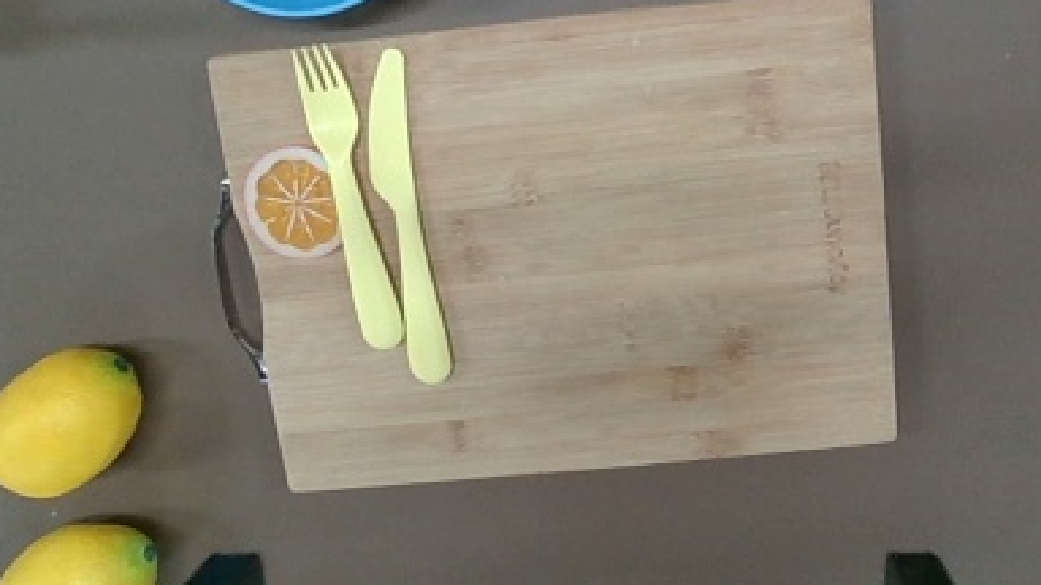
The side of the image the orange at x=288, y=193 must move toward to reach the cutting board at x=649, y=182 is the right.
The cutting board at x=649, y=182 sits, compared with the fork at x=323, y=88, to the right in the photo.
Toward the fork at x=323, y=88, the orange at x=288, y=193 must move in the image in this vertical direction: up.
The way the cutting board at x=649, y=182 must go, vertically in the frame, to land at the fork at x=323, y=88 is up.
